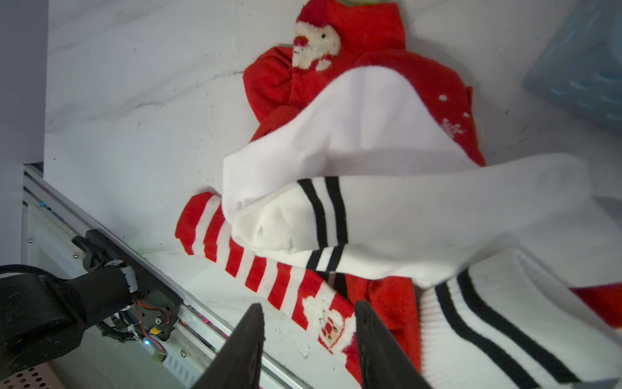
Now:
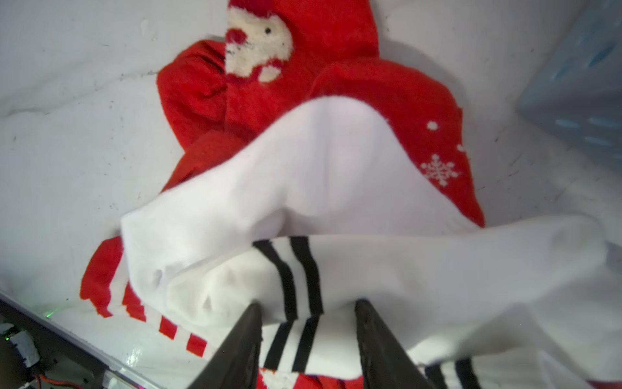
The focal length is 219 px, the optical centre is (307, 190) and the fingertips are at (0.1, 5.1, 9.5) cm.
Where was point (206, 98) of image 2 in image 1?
[275, 87]
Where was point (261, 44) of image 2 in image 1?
[318, 45]
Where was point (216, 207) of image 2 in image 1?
[282, 153]
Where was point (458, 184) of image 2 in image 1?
[463, 138]
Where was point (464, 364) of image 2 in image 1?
[463, 273]
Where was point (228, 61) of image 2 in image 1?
[294, 58]
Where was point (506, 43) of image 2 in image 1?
[514, 32]
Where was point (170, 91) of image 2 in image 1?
[252, 82]
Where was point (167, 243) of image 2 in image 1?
[247, 181]
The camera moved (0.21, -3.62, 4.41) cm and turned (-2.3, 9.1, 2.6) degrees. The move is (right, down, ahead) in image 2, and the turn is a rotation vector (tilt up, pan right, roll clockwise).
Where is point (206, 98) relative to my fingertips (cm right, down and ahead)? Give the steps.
Same point in image 1: (275, 87)
Lens distortion: small
Without the rotation = (275, 87) rotated by (2.3, -9.1, -2.6) degrees = (232, 74)
Disparity in x = 232 - 206 = 26 px
Pixels from centre = 232 - 307 = -75 px
Depth = (focal length · move right - pixels from centre · move ahead) / disparity = (219 · 0.21 - (-75) · 4.41) / 26 = (45.99 - (-330.75)) / 26 = 376.74 / 26 = 14.5 cm
Right of the camera ≈ -6.7 cm
Down from the camera ≈ -5.6 cm
Offset = (right, down, depth) - fingertips = (-6.7, -5.6, 14.5) - (0.1, 5.1, 9.5) = (-6.8, -10.7, 5.0) cm
Would closing now pinch that exact spot? no
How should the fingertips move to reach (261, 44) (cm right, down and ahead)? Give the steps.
Same point in image 1: (318, 45)
Lens distortion: small
Without the rotation = (318, 45) rotated by (2.3, -9.1, -2.6) degrees = (276, 31)
Disparity in x = 276 - 261 = 15 px
Pixels from centre = 276 - 307 = -31 px
Depth = (focal length · move right - pixels from centre · move ahead) / disparity = (219 · 0.21 - (-31) · 4.41) / 15 = (45.99 - (-136.71)) / 15 = 182.7 / 15 = 12.2 cm
Right of the camera ≈ -2.5 cm
Down from the camera ≈ -7.5 cm
Offset = (right, down, depth) - fingertips = (-2.5, -7.5, 12.2) - (0.1, 5.1, 9.5) = (-2.6, -12.6, 2.7) cm
Would closing now pinch that exact spot? no
